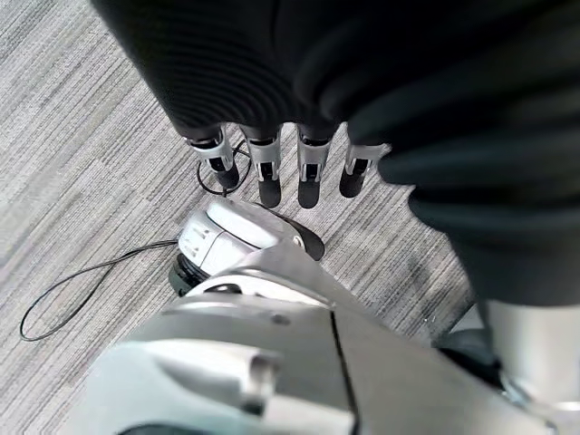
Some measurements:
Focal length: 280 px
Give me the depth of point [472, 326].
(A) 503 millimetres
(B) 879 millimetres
(A)
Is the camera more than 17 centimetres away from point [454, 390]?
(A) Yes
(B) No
(B)
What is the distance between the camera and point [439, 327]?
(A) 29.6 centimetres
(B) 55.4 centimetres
(B)
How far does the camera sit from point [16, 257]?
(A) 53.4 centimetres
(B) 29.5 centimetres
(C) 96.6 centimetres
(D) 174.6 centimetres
(A)
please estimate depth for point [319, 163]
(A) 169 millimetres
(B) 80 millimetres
(A)
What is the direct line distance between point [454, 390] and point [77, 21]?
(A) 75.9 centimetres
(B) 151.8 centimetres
(A)
